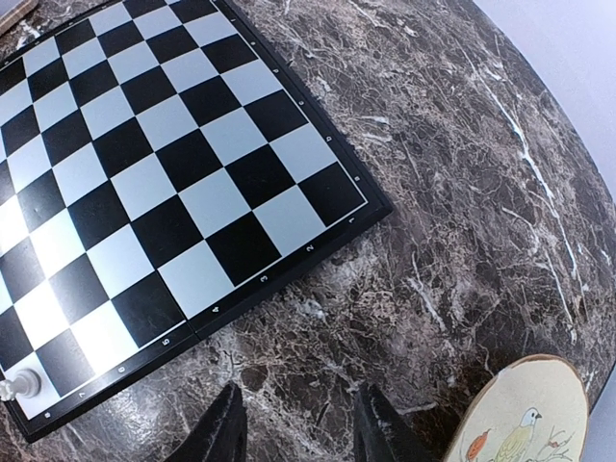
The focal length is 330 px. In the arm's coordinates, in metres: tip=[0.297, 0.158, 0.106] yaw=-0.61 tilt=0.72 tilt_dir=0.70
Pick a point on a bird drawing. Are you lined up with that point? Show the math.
Bird drawing: pixel (514, 447)
Going straight down, the gripper lands at: (265, 358)
Error right in the picture ≈ 0.200 m
Error up in the picture ≈ -0.101 m
Picture right, in the arm's axes = (cos(yaw), sin(yaw)) = (cos(-0.61), sin(-0.61)) = (0.820, -0.573)
Picture up, in the arm's axes = (-sin(yaw), cos(yaw)) = (0.573, 0.820)
Move = error right · picture right + error up · picture up = 0.200 · (0.820, -0.573) + (-0.101) · (0.573, 0.820) = (0.106, -0.197) m
Target = tip + move = (0.297, 0.158) + (0.106, -0.197) = (0.403, -0.039) m
Distance to move = √(0.106² + (-0.197)²) = 0.224 m
Lined up (within 0.02 m)? 0.224 ≥ 0.02, so no
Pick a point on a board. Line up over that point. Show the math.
Board: pixel (178, 178)
Going straight down, the gripper lands at: (265, 358)
Error right in the picture ≈ -0.055 m
Error up in the picture ≈ 0.102 m
Picture right, in the arm's axes = (cos(yaw), sin(yaw)) = (cos(-0.61), sin(-0.61)) = (0.820, -0.573)
Picture up, in the arm's axes = (-sin(yaw), cos(yaw)) = (0.573, 0.820)
Move = error right · picture right + error up · picture up = -0.055 · (0.820, -0.573) + 0.102 · (0.573, 0.820) = (0.013, 0.115) m
Target = tip + move = (0.297, 0.158) + (0.013, 0.115) = (0.310, 0.273) m
Distance to move = √(0.013² + 0.115²) = 0.116 m
Lined up before moving (within 0.02 m)? 0.116 ≥ 0.02, so no
